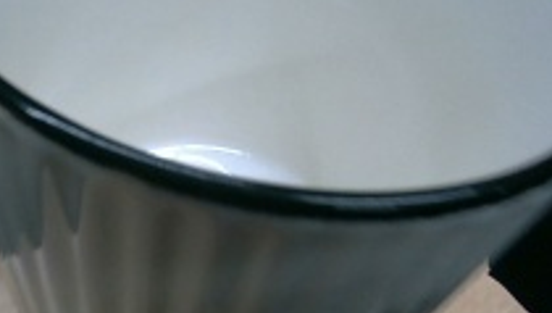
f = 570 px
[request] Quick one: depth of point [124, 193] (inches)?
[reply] Around 2.0 in
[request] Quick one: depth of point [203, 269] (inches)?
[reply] Around 2.3 in
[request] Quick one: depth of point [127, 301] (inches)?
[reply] Around 2.6 in
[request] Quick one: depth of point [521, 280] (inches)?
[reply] Around 3.4 in
